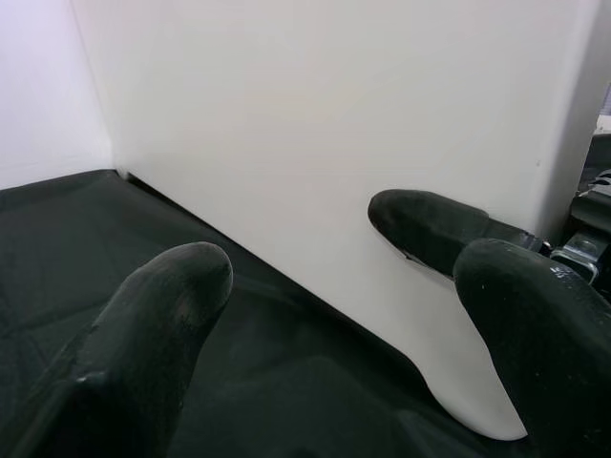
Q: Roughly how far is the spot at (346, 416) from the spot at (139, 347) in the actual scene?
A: Around 14.9 cm.
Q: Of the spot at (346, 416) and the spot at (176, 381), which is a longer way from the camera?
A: The spot at (346, 416).
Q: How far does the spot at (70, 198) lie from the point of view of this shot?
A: Around 41.9 cm.
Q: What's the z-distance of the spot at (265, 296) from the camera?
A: Around 26.4 cm.
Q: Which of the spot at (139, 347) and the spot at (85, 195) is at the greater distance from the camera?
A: The spot at (85, 195).
